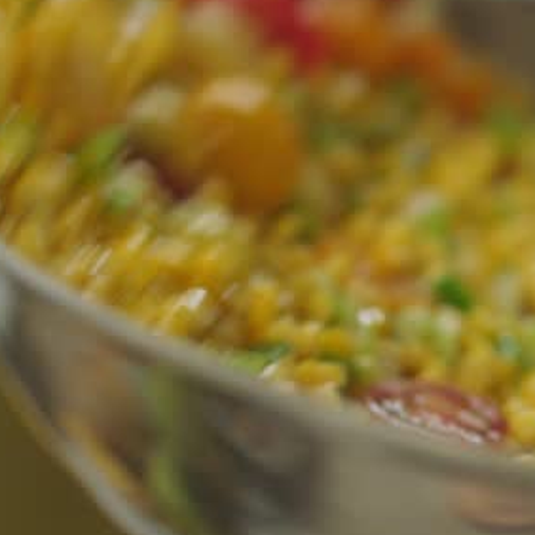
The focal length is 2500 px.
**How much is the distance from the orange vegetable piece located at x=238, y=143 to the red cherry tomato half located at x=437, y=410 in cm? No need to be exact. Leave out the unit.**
10

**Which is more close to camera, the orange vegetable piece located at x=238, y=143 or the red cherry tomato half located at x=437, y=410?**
red cherry tomato half

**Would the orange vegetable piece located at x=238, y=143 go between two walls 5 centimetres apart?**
Yes.

